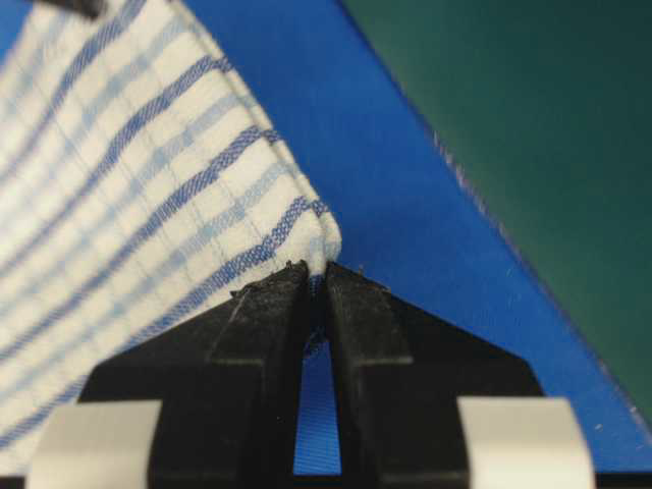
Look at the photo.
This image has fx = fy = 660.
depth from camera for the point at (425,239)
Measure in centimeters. 27.3 centimeters
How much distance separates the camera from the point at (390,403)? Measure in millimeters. 82 millimeters
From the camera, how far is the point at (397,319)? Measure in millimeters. 109 millimeters
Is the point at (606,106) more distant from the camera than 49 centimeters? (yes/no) No
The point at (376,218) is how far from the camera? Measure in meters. 0.276 meters
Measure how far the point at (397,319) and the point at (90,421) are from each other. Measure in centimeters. 5.1 centimeters
